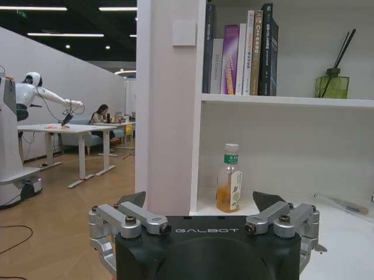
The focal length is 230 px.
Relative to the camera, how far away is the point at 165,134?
91.8 centimetres

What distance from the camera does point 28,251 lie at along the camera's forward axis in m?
1.674

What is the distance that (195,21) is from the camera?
817mm

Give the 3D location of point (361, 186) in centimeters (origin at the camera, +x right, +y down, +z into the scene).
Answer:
(65.7, 16.3, 86.1)

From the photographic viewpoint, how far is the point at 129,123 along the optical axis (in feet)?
17.386

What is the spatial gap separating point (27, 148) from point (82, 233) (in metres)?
2.928

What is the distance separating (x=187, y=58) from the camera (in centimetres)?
86.9

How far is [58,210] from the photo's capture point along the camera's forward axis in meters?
2.359

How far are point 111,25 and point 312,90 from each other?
5396 millimetres

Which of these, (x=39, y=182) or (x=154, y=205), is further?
(x=39, y=182)

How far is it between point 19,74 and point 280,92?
447.3 cm

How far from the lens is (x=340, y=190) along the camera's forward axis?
2.854 feet

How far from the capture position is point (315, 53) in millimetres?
812

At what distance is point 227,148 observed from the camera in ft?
2.237

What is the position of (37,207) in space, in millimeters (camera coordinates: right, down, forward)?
(-1581, 670, 2401)

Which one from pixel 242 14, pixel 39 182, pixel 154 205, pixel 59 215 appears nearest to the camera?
pixel 242 14

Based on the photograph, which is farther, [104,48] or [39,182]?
[104,48]

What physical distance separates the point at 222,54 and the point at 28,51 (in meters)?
4.644

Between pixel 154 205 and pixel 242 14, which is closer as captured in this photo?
pixel 242 14

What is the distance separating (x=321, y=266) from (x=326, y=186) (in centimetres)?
51.6

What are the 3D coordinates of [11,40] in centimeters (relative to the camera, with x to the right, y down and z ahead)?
(-285.9, -167.2, 369.6)

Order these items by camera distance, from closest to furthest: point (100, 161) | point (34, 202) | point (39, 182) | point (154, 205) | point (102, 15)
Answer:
point (154, 205)
point (34, 202)
point (39, 182)
point (100, 161)
point (102, 15)

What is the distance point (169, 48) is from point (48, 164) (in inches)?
154.32
